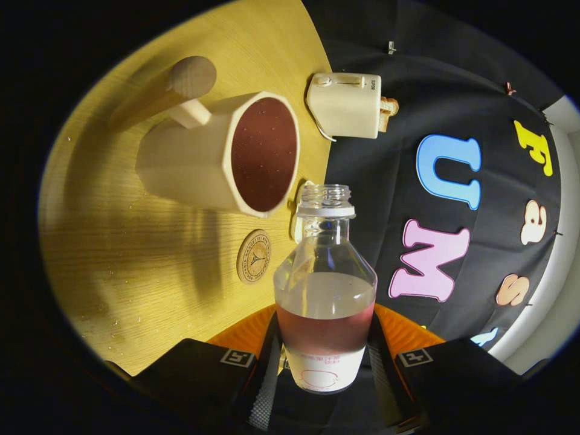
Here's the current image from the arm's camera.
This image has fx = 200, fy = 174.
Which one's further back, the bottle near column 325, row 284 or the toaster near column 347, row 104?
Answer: toaster
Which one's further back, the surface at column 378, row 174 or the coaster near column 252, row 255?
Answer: surface at column 378, row 174
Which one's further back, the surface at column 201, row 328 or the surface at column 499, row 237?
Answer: surface at column 499, row 237
